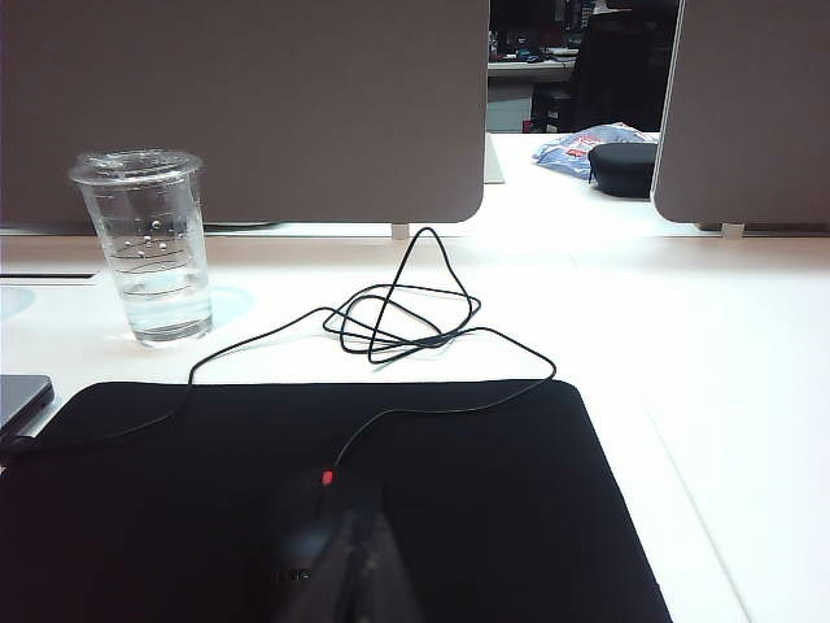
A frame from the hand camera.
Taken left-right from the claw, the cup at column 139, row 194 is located 20 centimeters left.
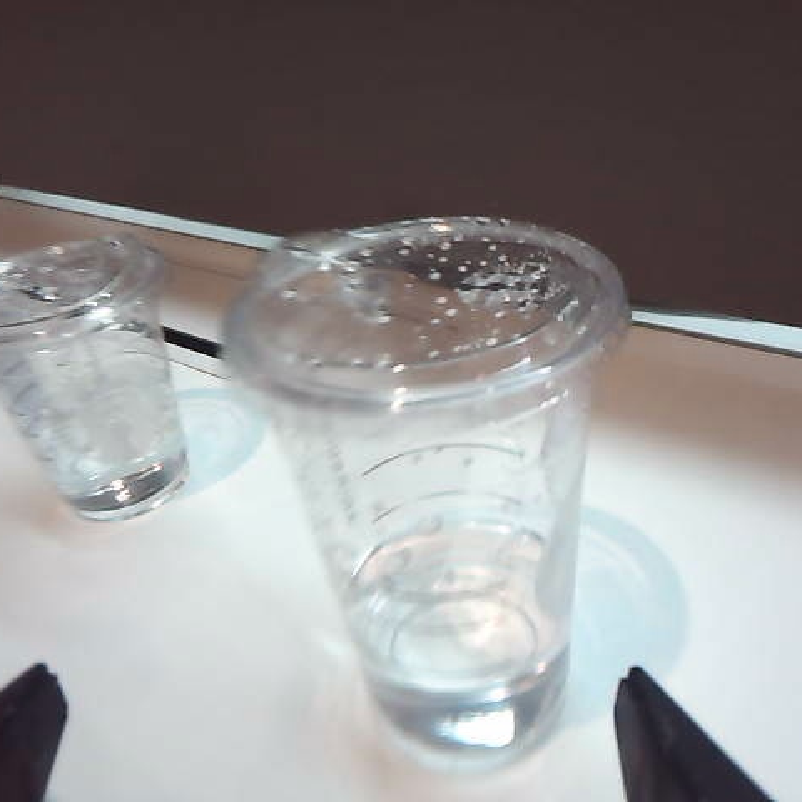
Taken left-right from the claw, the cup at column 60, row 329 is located 13 centimeters left.
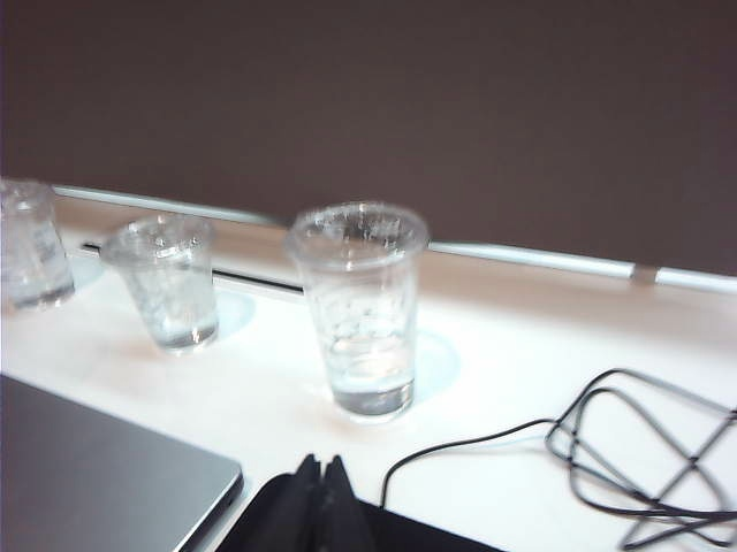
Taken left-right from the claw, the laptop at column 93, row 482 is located 17 centimeters left.
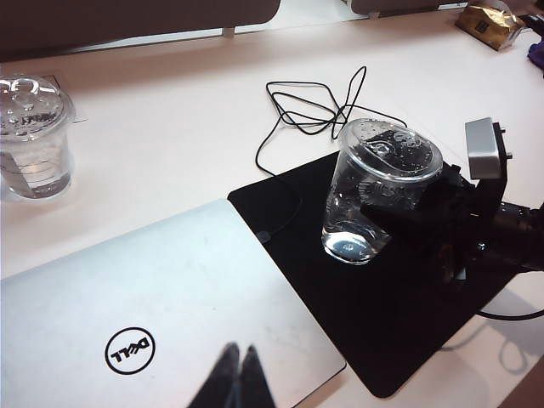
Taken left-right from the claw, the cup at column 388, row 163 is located 11 centimeters right.
